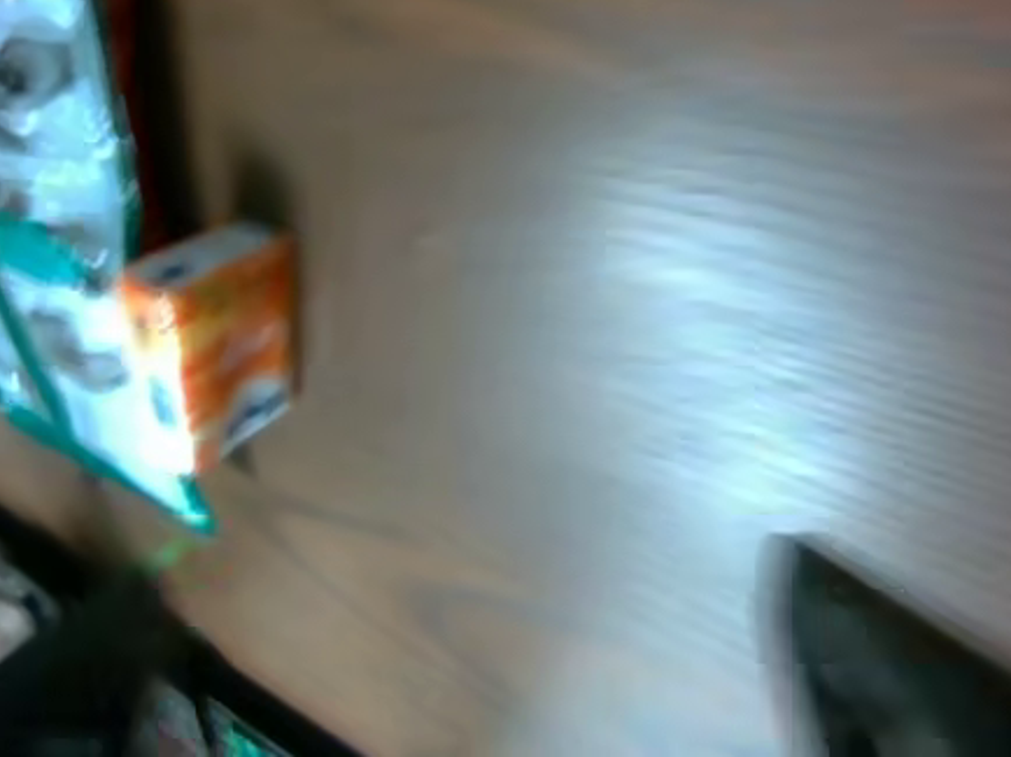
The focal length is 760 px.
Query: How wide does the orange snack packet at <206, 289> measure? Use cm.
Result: It measures about 5.3 centimetres.
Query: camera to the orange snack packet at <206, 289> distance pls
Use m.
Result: 0.236 metres.
